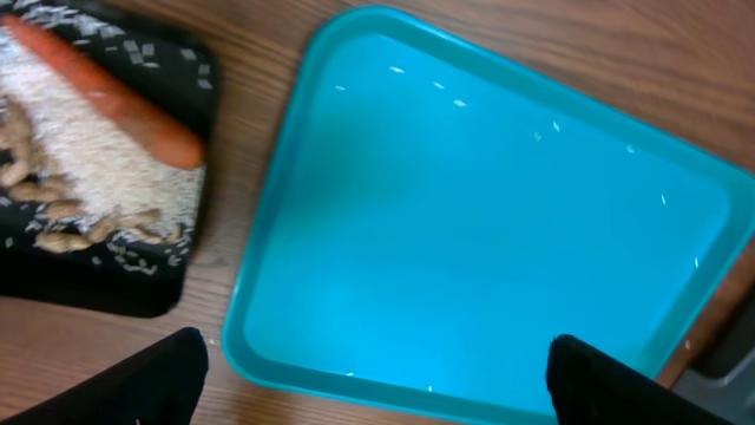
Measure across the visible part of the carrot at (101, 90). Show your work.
Physical size: about 2.0 cm
Edges: (92, 104), (112, 76)
Apparent size = sqrt((112 - 92)^2 + (104 - 76)^2) = 34 px
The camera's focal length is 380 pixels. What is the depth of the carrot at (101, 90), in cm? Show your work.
Distance = focal length * physical size / apparent size = 380 * 2.0 / 34 = 22.4 cm
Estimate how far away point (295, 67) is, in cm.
25.6
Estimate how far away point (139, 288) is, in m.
0.281
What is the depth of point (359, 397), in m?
0.340
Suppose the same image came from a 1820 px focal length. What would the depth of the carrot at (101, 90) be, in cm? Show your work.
Distance = focal length * physical size / apparent size = 1820 * 2.0 / 34 = 107.1 cm
